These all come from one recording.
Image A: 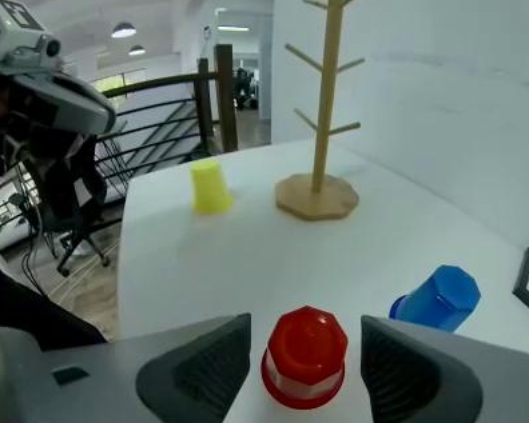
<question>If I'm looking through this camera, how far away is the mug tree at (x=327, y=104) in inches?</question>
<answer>About 11 inches</answer>
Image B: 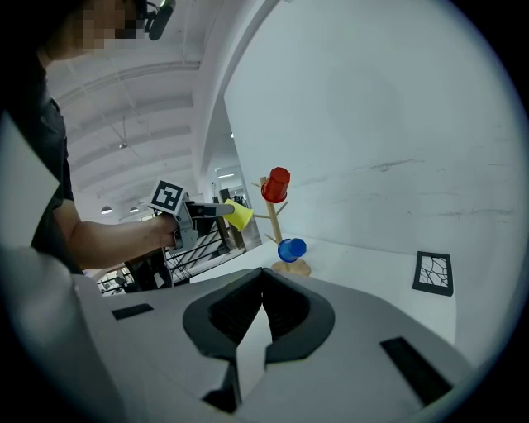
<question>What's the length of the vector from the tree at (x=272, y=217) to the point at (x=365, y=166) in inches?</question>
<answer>About 14 inches</answer>
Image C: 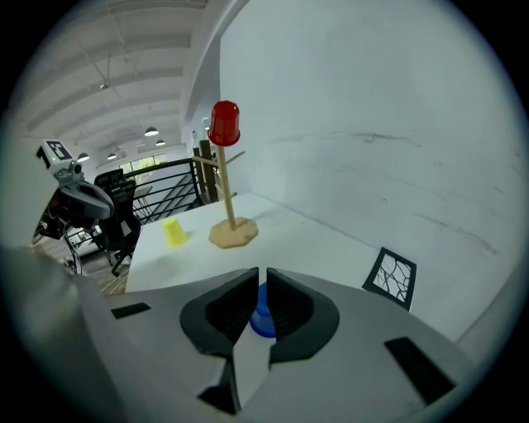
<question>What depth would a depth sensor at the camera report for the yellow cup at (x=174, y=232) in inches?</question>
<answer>About 13 inches</answer>
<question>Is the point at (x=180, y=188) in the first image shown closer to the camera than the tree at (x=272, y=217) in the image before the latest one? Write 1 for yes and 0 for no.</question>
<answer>0</answer>
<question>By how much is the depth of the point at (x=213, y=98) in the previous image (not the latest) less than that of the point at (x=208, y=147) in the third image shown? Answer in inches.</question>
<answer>30 inches</answer>
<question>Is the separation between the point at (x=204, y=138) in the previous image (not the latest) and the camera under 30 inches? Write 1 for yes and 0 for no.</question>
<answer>0</answer>
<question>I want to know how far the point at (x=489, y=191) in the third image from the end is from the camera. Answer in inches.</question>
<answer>About 10 inches</answer>
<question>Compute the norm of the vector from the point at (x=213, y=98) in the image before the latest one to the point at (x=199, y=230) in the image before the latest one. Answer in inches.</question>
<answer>About 63 inches</answer>
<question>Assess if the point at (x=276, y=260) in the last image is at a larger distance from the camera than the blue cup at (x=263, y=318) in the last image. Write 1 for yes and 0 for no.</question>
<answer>1</answer>
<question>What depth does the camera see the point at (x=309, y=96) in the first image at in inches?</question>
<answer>About 27 inches</answer>
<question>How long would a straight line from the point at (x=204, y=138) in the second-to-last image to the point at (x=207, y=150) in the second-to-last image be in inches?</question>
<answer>About 12 inches</answer>
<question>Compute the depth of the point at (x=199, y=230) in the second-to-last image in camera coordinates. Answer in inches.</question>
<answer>About 12 inches</answer>
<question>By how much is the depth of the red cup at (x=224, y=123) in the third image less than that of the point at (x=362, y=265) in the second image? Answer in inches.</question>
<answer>5 inches</answer>
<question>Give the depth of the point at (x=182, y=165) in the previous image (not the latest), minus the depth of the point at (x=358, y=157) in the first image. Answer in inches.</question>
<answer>150 inches</answer>
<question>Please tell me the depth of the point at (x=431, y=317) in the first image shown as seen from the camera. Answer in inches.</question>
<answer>About 5 inches</answer>
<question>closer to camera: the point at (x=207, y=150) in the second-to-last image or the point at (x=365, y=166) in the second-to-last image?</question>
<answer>The point at (x=365, y=166) in the second-to-last image</answer>
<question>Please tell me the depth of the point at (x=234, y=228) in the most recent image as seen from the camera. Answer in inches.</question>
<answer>About 15 inches</answer>
